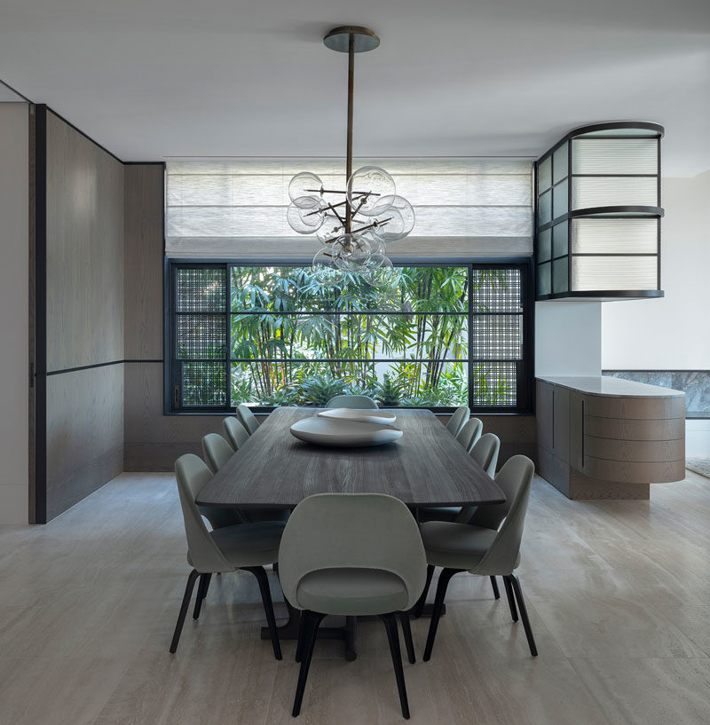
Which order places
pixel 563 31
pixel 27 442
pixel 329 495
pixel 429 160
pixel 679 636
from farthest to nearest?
pixel 429 160 > pixel 27 442 > pixel 563 31 > pixel 679 636 > pixel 329 495

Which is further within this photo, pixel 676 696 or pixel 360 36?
pixel 360 36

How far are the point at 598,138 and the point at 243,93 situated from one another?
102 inches

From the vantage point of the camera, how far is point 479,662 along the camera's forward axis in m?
2.73

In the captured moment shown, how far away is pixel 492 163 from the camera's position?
20.3 ft

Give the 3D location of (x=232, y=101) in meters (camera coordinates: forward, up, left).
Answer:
(4.59, 1.68, 0.79)

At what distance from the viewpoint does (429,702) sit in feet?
8.01

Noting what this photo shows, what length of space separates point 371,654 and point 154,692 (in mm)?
827

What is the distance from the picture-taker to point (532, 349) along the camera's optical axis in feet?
20.7

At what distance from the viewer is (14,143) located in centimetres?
457

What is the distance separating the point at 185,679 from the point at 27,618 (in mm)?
981

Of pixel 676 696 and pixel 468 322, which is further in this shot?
pixel 468 322

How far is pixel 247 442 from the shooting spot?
12.0 feet

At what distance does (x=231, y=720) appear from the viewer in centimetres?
232

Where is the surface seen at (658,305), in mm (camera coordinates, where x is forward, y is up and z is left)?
(6930, 553, -2952)

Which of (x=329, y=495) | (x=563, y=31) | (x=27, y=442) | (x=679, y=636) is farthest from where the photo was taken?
(x=27, y=442)

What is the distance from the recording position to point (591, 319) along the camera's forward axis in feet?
20.5

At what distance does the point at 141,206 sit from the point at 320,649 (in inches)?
178

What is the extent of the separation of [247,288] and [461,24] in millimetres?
3638

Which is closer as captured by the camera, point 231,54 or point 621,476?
point 231,54

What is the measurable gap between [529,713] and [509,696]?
0.12 metres

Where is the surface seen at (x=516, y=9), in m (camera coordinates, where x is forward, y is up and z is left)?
(3.28, 1.63, -0.74)

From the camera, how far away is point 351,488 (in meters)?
2.65
